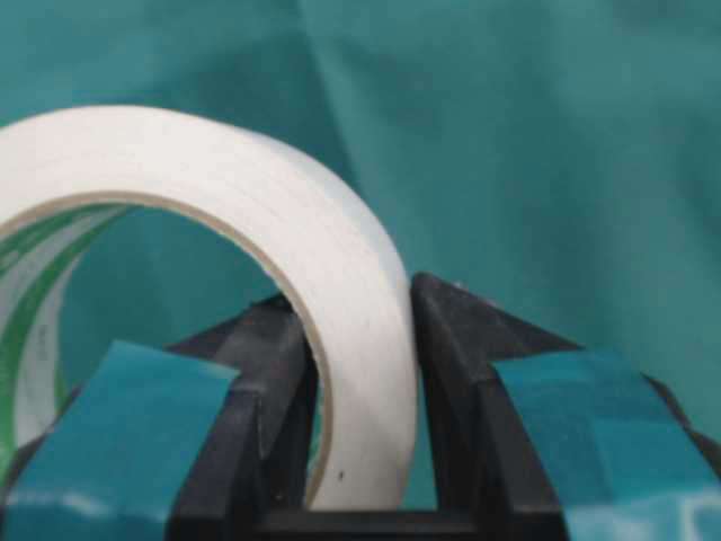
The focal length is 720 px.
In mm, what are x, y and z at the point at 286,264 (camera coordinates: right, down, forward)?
(-9, 0, 110)

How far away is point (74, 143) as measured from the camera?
10.9cm

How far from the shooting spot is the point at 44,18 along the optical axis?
32.6 centimetres

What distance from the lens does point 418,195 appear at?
1.097ft

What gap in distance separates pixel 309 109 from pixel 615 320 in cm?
16.7

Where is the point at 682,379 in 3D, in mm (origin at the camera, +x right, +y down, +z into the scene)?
(145, 50, 313)

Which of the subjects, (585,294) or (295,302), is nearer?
(295,302)

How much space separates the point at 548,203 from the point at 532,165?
0.019 metres

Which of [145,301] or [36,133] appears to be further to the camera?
[145,301]

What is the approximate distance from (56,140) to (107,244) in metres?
0.245

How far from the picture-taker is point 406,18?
32.2cm

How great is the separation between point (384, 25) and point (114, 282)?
17.3 cm

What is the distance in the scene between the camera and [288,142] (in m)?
0.331

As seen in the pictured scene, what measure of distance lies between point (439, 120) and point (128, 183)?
0.787 ft

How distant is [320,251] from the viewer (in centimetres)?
11.1

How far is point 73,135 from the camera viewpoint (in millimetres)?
109

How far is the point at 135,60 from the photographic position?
327 mm

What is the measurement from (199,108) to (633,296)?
21.2cm

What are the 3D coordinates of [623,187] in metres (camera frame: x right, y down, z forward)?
(0.121, -0.034, 0.317)

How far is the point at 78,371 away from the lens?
13.56 inches

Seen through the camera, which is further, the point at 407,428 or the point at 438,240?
the point at 438,240
